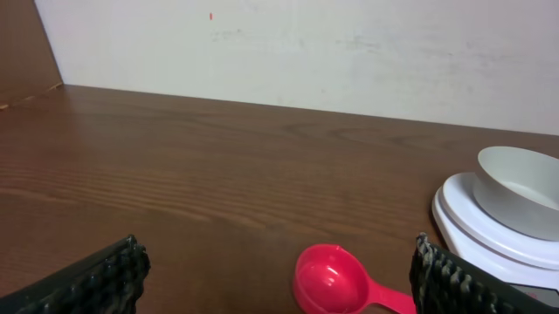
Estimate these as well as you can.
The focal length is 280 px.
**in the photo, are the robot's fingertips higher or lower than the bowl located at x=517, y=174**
lower

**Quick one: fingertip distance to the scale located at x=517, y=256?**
0.284 metres

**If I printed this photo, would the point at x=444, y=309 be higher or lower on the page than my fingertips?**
lower

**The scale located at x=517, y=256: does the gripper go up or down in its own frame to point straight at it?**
down

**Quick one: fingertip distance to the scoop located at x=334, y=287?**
0.182 metres

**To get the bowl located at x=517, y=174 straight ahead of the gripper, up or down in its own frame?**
down

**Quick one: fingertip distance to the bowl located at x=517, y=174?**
0.359 metres

